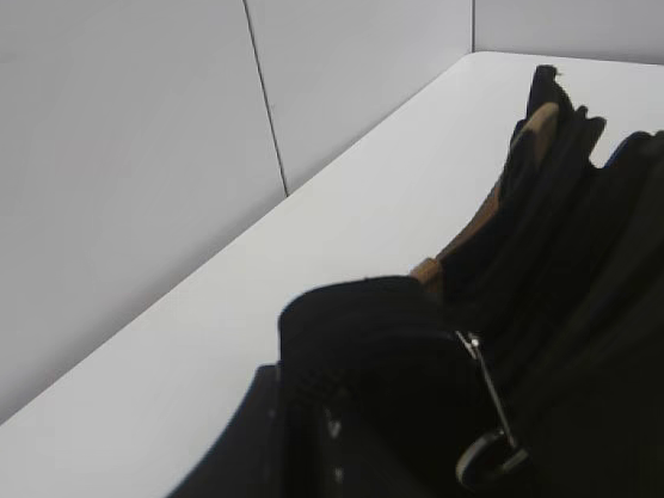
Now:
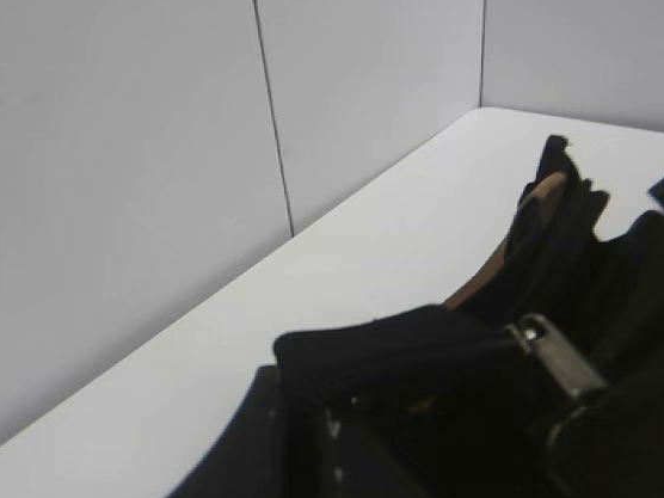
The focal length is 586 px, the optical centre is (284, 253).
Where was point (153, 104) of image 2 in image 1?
[130, 61]
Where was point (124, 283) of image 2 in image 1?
[115, 253]
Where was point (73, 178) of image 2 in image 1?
[52, 144]
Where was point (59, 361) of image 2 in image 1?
[53, 336]
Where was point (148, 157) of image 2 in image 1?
[130, 118]
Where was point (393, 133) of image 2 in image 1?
[384, 83]
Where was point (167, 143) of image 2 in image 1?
[149, 103]
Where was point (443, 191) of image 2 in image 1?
[439, 140]
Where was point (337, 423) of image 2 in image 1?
on the gripper
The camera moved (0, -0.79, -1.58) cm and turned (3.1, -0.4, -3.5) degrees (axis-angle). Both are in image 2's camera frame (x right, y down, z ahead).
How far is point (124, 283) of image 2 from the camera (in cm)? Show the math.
In image 1: (115, 253)
Lens distortion: small
Without the rotation = (115, 253) rotated by (-3.1, 0.4, 3.5) degrees = (119, 274)
Disparity in y = 274 − 283 = -9 px, too small to triangulate
Depth by eye ≈ 47.1 cm
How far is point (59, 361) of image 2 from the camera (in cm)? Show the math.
In image 1: (53, 336)
Lens distortion: small
Without the rotation = (53, 336) rotated by (-3.1, 0.4, 3.5) degrees = (50, 354)
Disparity in x = 50 − 59 = -9 px, too small to triangulate
Depth by eye ≈ 44.7 cm
